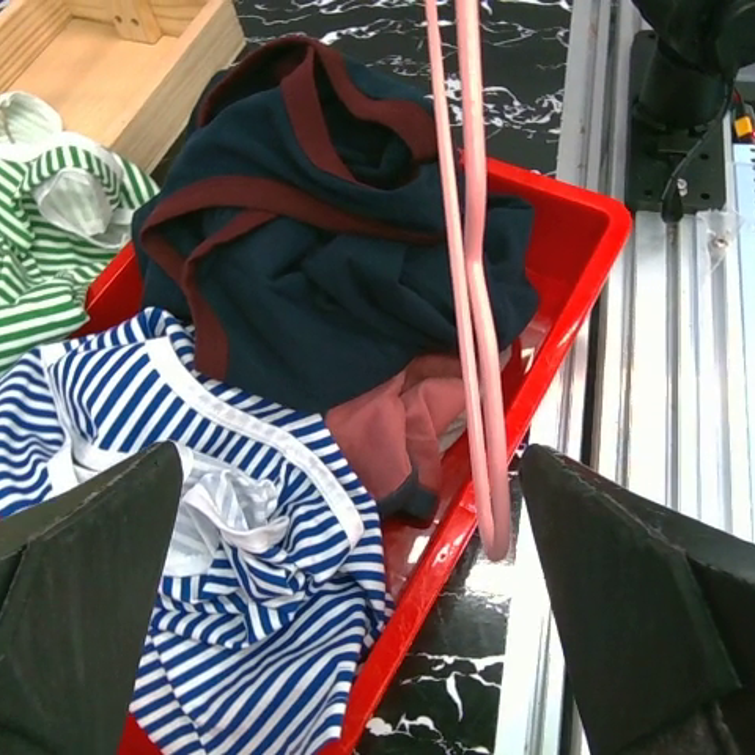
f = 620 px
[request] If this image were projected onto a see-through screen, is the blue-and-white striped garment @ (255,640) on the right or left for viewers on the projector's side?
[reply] left
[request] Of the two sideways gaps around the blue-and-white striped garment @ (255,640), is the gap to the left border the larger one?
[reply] no
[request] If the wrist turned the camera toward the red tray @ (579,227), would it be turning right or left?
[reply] right
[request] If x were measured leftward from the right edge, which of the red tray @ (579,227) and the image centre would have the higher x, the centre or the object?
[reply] the centre
